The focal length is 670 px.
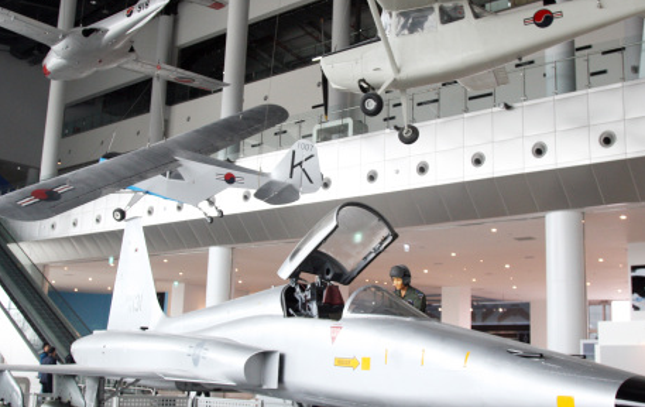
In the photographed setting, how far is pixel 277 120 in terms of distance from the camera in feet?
43.5

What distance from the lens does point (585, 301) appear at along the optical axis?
44.8ft

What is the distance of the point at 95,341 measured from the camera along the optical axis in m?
7.61

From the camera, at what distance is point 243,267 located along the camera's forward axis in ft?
89.8

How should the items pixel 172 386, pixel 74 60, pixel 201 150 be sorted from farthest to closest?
pixel 74 60 → pixel 201 150 → pixel 172 386

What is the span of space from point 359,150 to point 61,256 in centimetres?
1662

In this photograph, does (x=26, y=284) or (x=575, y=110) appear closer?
(x=575, y=110)

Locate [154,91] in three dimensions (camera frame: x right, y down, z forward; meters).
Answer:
(-7.33, -4.90, 29.19)

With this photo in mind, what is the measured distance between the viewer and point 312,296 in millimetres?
6079

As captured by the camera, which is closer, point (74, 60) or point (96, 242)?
point (74, 60)

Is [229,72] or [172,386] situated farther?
[229,72]

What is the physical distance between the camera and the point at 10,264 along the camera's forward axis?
2316 centimetres

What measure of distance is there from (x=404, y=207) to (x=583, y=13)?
24.6 feet

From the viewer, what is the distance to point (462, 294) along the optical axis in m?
29.6

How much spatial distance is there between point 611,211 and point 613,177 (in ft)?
4.64

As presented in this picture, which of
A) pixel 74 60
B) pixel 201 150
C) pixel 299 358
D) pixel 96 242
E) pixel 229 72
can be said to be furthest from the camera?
pixel 96 242

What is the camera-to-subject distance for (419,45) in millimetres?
11305

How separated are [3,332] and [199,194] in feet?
34.9

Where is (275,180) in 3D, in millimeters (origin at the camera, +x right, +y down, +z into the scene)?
(-987, -495, 14211)

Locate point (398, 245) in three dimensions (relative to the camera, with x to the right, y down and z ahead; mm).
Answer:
(2305, 1256, 20327)

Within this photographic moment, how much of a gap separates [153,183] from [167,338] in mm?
8659

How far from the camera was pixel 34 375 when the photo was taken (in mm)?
19966

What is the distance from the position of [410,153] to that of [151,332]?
10203mm
